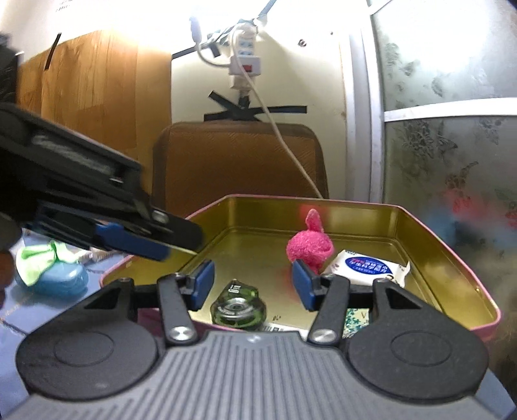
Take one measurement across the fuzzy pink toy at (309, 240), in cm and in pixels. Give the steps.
Actual size ≈ 5.0 cm
Edge pixels: (298, 232), (332, 255)
Size in the image = √((332 − 298)² + (255 − 232)²) = 41 px
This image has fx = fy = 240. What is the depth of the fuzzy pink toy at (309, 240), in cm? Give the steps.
Distance from the camera = focal length × actual size ÷ size in the image = 240 × 5.0 ÷ 41 = 29.3 cm
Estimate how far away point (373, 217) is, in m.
0.353
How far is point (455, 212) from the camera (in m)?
0.267
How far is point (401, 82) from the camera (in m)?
0.350
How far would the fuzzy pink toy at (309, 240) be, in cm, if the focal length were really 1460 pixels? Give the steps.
Distance from the camera = focal length × actual size ÷ size in the image = 1460 × 5.0 ÷ 41 = 178.0 cm
